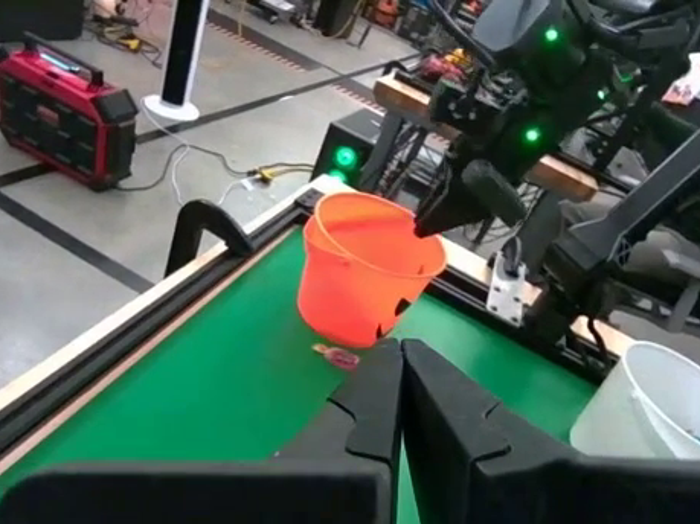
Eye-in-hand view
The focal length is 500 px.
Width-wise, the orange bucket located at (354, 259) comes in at 0.126 m.
